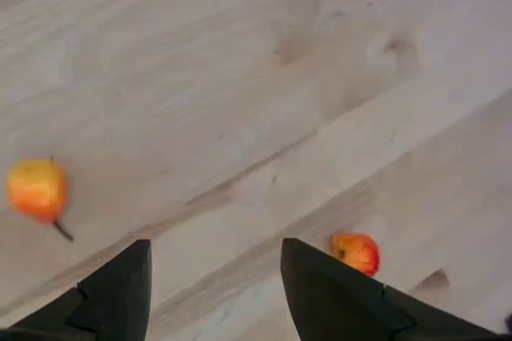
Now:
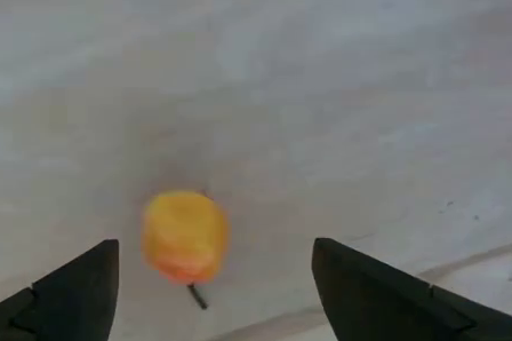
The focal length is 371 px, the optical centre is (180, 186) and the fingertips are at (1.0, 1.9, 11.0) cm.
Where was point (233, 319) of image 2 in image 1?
[94, 244]
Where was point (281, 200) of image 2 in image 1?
[106, 157]
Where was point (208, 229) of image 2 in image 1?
[48, 177]
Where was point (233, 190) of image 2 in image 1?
[73, 155]
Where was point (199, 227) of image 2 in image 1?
[42, 177]
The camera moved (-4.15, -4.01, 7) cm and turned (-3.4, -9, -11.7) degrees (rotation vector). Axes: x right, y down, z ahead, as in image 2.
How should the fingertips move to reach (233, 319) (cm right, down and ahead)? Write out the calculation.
In image 1: (94, 244)
Lens distortion: small
Without the rotation = (94, 244) rotated by (3.4, 9, 11.7) degrees = (146, 208)
Disparity in y = 208 - 319 = -111 px
Pixels from centre = 208 - 186 = 22 px
Depth = (focal length · move down - pixels from centre · move ahead) / disparity = (371 · (-4.01) - 22 · 7) / (-111) = (-1487.71 - 154) / (-111) = -1641.71 / (-111) = 14.8 cm
Right of the camera = (x - centre x) · depth / focal length = (233 - 180) · 14.8 / 371 = 2.1 cm
Down from the camera = (y - centre y) · depth / focal length = (319 - 186) · 14.8 / 371 = 5.3 cm
Offset = (right, down, depth) - fingertips = (2.1, 5.3, 14.8) - (1.0, 1.9, 11.0) = (1.1, 3.4, 3.8) cm
Between the fingers? no
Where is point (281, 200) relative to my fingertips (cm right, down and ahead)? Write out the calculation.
In image 1: (106, 157)
Lens distortion: small
Without the rotation = (106, 157) rotated by (3.4, 9, 11.7) degrees = (174, 127)
Disparity in x = 174 - 281 = -107 px
Pixels from centre = 174 - 180 = -6 px
Depth = (focal length · move right - pixels from centre · move ahead) / disparity = (371 · (-4.15) - (-6) · 7) / (-107) = (-1539.65 - (-42)) / (-107) = -1497.65 / (-107) = 14.0 cm
Right of the camera = (x - centre x) · depth / focal length = (281 - 180) · 14.0 / 371 = 3.8 cm
Down from the camera = (y - centre y) · depth / focal length = (200 - 186) · 14.0 / 371 = 0.5 cm
Offset = (right, down, depth) - fingertips = (3.8, 0.5, 14.0) - (1.0, 1.9, 11.0) = (2.8, -1.4, 3.0) cm
Between the fingers? no
